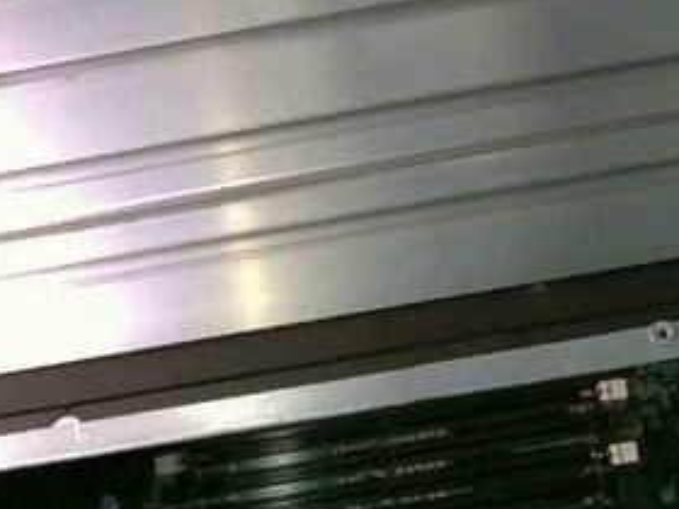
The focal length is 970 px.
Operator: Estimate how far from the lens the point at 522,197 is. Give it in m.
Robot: approximately 0.366 m
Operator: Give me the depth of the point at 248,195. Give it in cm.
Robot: approximately 38.6 cm
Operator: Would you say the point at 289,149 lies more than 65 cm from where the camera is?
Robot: no
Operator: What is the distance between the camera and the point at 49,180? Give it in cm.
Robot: approximately 40.2 cm
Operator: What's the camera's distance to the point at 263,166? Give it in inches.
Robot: approximately 15.2 in
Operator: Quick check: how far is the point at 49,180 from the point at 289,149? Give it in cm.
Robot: approximately 9.7 cm
